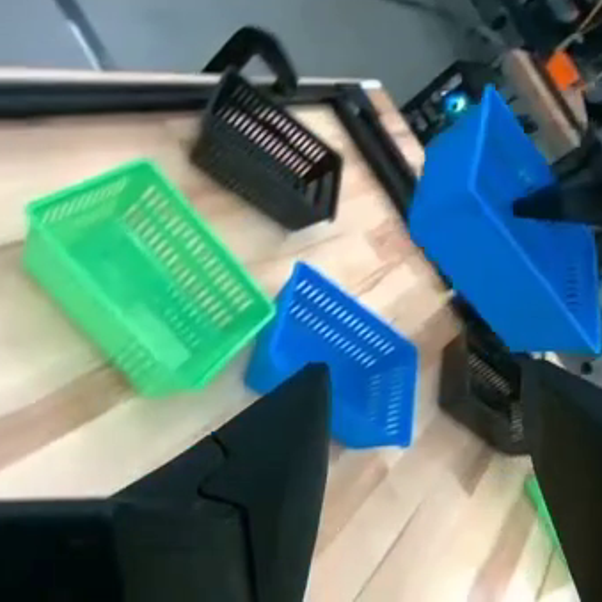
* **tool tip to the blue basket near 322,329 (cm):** 44
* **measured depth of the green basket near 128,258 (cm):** 44
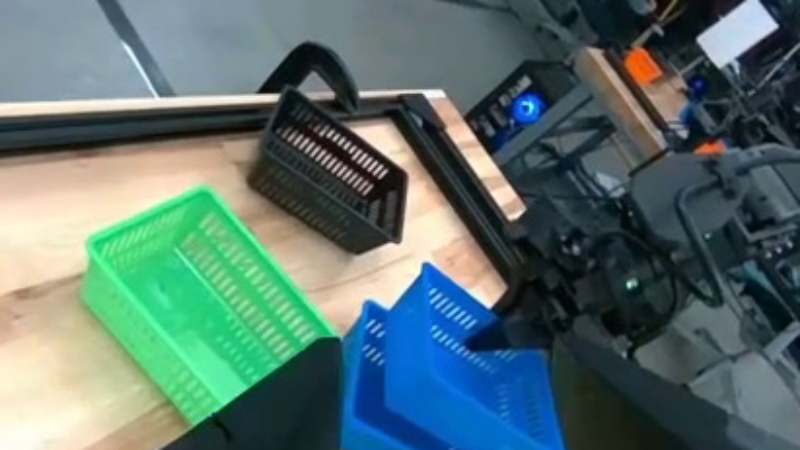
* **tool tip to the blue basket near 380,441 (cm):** 36
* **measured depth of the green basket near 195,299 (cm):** 46
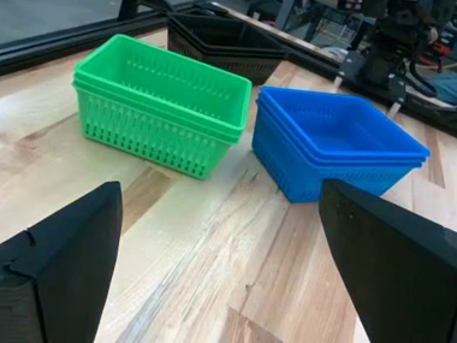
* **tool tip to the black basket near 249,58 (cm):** 45
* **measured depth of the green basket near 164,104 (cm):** 32
